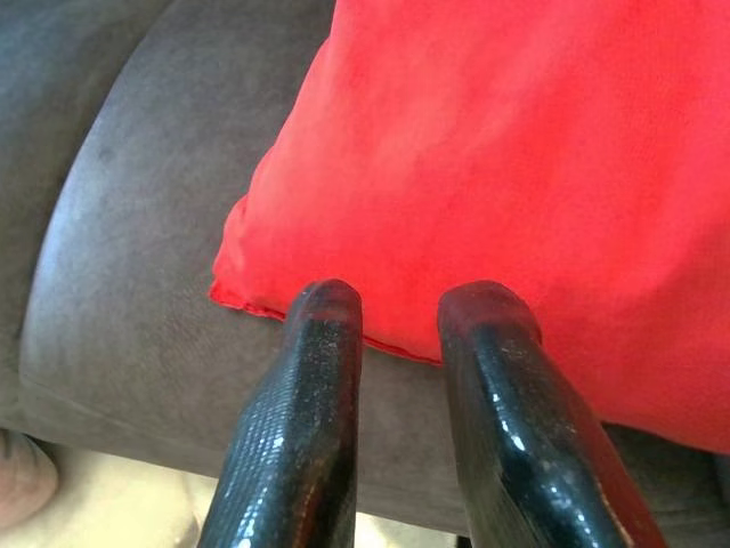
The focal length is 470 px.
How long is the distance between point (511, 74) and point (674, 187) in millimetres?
63

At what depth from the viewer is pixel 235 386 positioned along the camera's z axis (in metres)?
0.288

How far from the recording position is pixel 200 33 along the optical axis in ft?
1.361

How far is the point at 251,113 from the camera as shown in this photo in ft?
1.095

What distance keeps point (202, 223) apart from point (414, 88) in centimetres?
18.8

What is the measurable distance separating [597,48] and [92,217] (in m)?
0.349

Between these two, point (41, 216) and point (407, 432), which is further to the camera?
point (41, 216)

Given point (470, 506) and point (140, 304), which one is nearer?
point (470, 506)

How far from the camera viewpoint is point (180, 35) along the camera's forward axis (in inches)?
16.74

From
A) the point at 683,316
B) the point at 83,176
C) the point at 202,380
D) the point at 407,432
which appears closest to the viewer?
the point at 683,316

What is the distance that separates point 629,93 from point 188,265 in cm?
26.3

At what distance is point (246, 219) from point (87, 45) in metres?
0.376

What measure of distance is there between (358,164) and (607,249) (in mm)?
98

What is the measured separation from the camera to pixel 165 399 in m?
0.309

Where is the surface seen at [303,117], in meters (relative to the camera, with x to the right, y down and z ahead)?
(-0.031, -0.074, 0.218)

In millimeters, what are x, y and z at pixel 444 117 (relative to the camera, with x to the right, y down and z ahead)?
(27, -56, 167)

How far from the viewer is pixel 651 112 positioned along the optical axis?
13.4 centimetres

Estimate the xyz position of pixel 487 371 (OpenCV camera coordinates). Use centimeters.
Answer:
(1.7, 1.4, 6.7)

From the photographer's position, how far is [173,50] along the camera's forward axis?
0.414 meters

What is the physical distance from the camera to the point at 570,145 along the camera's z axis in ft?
0.469

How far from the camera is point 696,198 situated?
12.4cm

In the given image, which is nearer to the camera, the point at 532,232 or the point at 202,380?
the point at 532,232

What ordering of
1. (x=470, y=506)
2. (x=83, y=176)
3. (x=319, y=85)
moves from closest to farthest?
(x=470, y=506), (x=319, y=85), (x=83, y=176)
